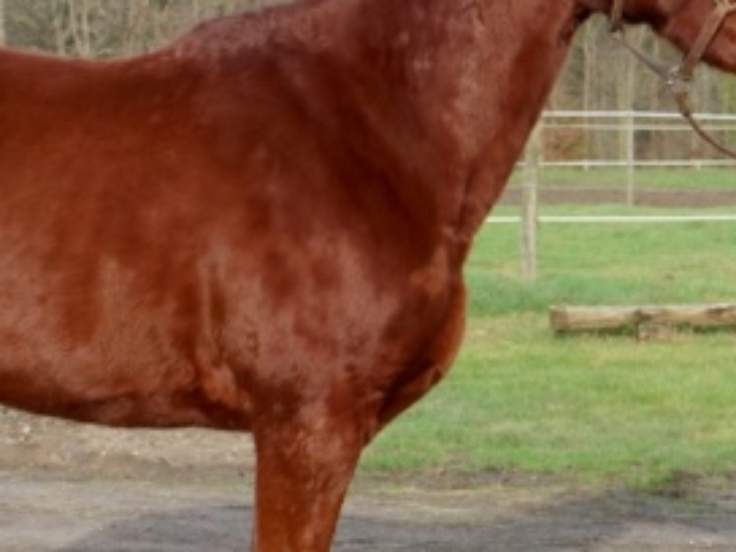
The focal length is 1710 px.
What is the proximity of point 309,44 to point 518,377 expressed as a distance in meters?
8.09

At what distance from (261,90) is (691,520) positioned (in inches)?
184

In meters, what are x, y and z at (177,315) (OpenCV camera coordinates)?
(-0.47, 0.10, 4.16)

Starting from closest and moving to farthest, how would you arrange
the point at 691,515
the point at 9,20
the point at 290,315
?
the point at 290,315
the point at 691,515
the point at 9,20

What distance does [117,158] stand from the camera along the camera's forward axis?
4.24 m

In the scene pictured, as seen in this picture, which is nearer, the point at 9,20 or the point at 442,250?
the point at 442,250

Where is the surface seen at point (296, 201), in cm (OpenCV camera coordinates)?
(-17, -18, 415)

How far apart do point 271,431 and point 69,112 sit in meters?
0.97

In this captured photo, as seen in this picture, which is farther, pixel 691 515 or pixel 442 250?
pixel 691 515

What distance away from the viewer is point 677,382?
39.7 feet

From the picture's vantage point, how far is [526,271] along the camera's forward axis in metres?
18.2

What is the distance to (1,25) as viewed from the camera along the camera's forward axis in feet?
101

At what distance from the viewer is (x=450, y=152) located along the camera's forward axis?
4.34 metres

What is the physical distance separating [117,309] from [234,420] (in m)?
0.41

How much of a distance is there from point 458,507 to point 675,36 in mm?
4505

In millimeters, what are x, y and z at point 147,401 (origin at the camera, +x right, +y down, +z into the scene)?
(-554, 316, 4271)

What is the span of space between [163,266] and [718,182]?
1147 inches

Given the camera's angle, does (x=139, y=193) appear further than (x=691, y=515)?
No

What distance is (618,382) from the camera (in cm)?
1213

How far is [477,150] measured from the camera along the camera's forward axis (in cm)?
438

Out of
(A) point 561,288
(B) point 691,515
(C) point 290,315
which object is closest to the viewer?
(C) point 290,315

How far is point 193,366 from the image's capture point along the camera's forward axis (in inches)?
165

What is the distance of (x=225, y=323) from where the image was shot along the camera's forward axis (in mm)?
4130
